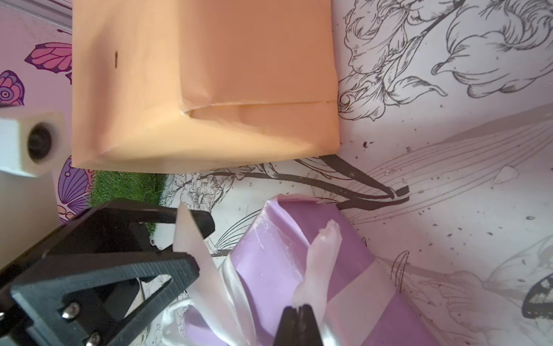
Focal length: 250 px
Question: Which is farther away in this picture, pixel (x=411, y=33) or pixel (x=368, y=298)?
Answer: pixel (x=411, y=33)

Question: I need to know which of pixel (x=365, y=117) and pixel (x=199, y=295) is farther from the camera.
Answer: pixel (x=365, y=117)

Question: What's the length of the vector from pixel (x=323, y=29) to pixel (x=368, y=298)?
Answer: approximately 176 millimetres

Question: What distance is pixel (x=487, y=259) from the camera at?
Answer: approximately 132 millimetres

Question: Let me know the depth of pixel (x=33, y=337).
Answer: approximately 140 millimetres

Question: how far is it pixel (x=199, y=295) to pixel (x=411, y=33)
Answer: approximately 208 millimetres

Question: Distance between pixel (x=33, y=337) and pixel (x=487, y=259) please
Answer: approximately 244 millimetres

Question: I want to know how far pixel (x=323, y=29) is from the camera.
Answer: approximately 192 millimetres

